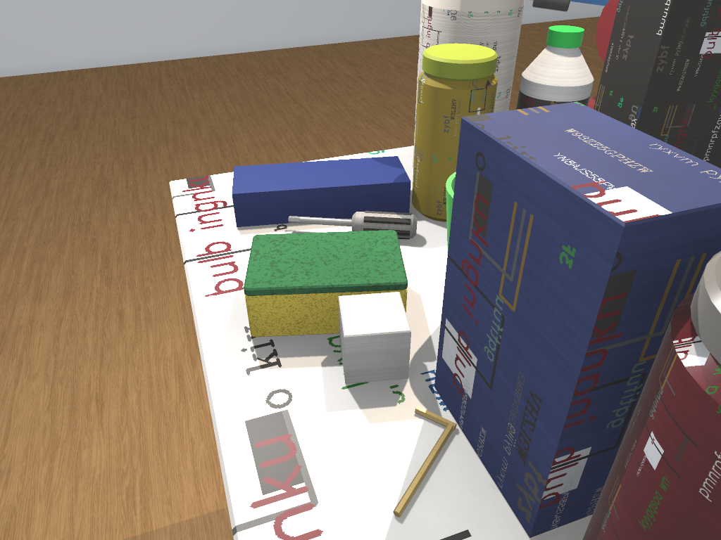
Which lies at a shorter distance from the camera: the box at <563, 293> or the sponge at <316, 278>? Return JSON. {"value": "box"}
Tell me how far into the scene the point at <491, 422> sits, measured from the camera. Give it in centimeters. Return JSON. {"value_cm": 26.0}
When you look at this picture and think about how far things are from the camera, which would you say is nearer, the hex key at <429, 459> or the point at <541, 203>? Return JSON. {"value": "point at <541, 203>"}
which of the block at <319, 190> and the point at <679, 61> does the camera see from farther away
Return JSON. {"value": "block at <319, 190>"}
